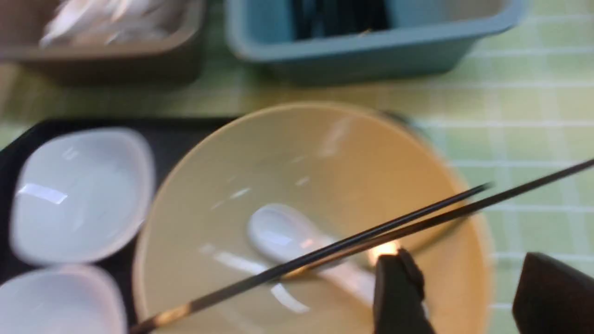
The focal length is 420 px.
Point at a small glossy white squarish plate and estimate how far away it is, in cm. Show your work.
Location: (85, 186)
Edges: (79, 131), (84, 262)
Size in the image = √((84 - 79)² + (262 - 131)²) = 131 px
Actual size ≈ 12.2 cm
Depth = focal length × actual size / size in the image = 420 × 12.2 / 131 = 39.1 cm
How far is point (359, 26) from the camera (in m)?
0.413
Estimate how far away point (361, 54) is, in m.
0.341
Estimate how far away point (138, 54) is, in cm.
35.5
